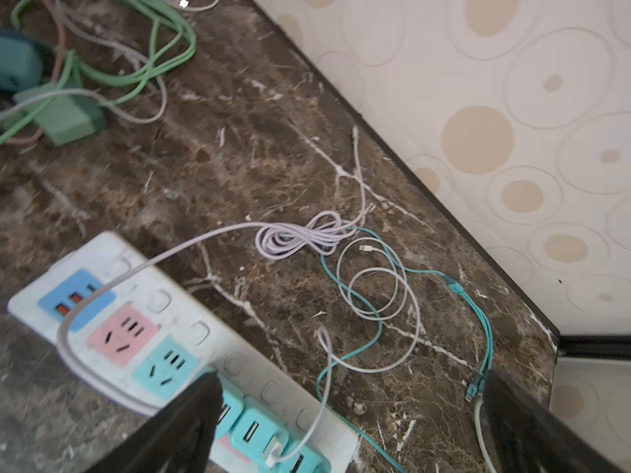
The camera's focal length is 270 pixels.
In a NumPy image array indexed as img[row, col] with row 0 at the top, is the row index of the teal cube-shaped plastic plug at x=259, y=434 larger than that of the white power strip at x=183, y=321?
A) yes
B) no
A
If you stood where the camera is, facing the same way, which way, right or left, would you turn your head to look straight at the white power strip at x=183, y=321?
A) right
B) left
B
